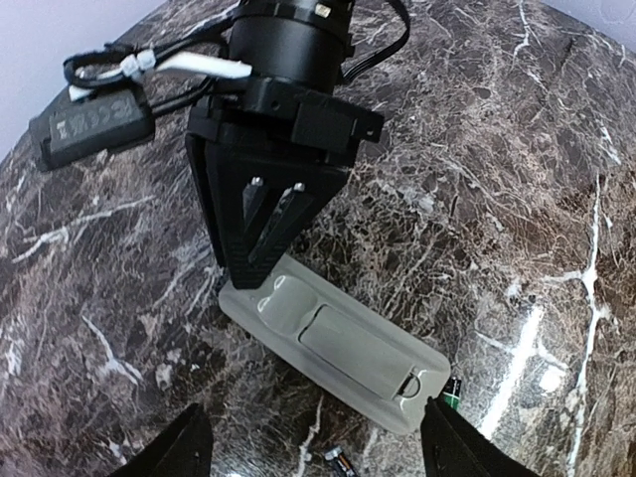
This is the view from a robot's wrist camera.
Input: Please report the distance between the lens and the face-down remote near (334, 342). I need it in metres. Tell me briefly.
Output: Close to 0.164 m.
Input: How far does the table near (518, 148) lie from the point of view of this shot, in metres? Tell me briefly.
Output: Depth: 0.228 m.
Input: If you measured straight from the table near (518, 148) to the face-down remote near (334, 342) with a ruler, what would you get, in metres? Tell me briefly.
Output: Just about 0.206 m.
Input: Depth of the point at (266, 404) from the viewer, in metres? Tell me briefly.
Output: 0.177 m.
Input: Work out how far the point at (119, 209) is from the camera's viewpoint. I need it in metres. Tell me briefly.
Output: Around 0.243 m.
